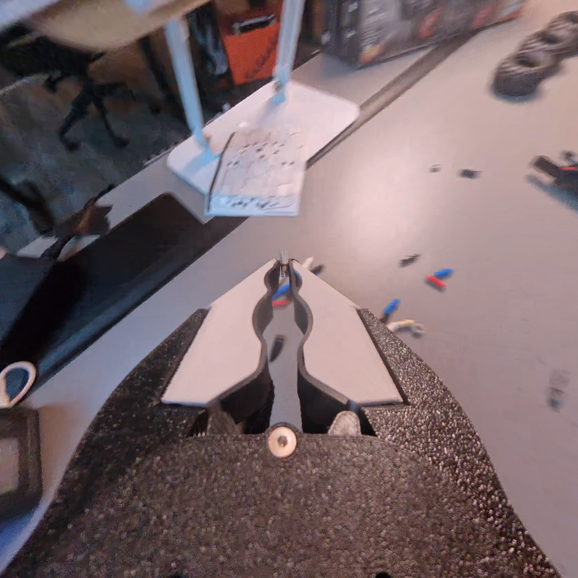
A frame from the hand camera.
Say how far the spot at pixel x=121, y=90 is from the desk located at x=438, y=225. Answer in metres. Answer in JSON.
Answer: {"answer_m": 2.254}
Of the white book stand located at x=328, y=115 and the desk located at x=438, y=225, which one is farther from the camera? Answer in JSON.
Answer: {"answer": "white book stand"}
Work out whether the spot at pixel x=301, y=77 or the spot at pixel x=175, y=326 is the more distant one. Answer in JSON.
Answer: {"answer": "spot at pixel x=301, y=77"}
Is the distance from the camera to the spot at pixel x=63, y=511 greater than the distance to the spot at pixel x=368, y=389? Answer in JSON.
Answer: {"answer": false}
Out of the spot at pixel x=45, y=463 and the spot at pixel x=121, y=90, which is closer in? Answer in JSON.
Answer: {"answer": "spot at pixel x=45, y=463"}
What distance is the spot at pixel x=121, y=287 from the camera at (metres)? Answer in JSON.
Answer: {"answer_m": 0.249}
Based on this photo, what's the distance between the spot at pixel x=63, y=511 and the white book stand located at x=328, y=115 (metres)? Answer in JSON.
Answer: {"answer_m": 0.398}
